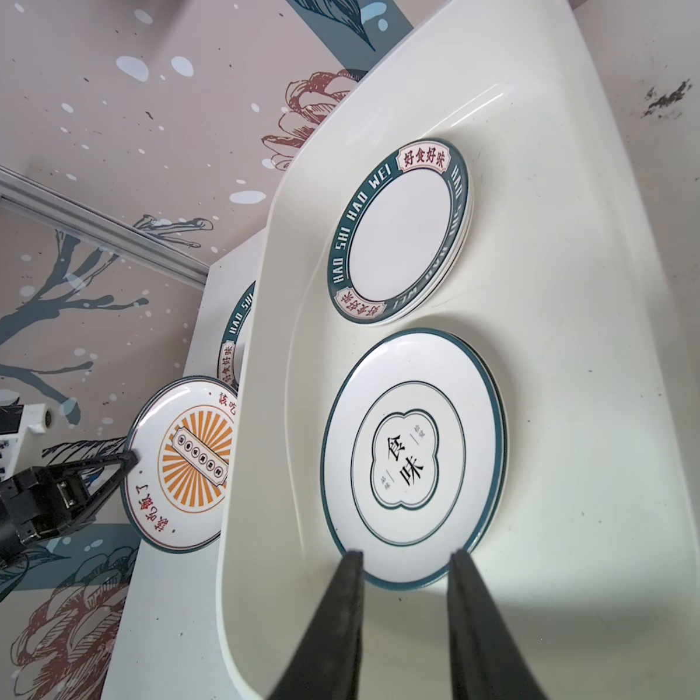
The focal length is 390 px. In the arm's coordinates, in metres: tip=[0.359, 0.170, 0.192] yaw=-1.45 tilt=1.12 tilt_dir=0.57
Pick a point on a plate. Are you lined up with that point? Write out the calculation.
Plate: pixel (416, 438)
Where the gripper would land if it went straight down: (615, 561)
Gap right in the image ≈ -0.123 m
Gap up in the image ≈ 0.080 m
Image right, in the arm's axes = (cos(yaw), sin(yaw)) = (cos(-1.45), sin(-1.45)) = (0.121, -0.993)
Image up, in the arm's axes = (-sin(yaw), cos(yaw)) = (0.993, 0.121)
Move = gap right × image right + gap up × image up = -0.123 × (0.121, -0.993) + 0.080 × (0.993, 0.121) = (0.065, 0.132) m
Goal = tip + move = (0.359, 0.170) + (0.065, 0.132) = (0.424, 0.302) m
Length of the move = √(0.065² + 0.132²) = 0.147 m
Lined up (within 0.02 m)? 0.147 ≥ 0.02, so no
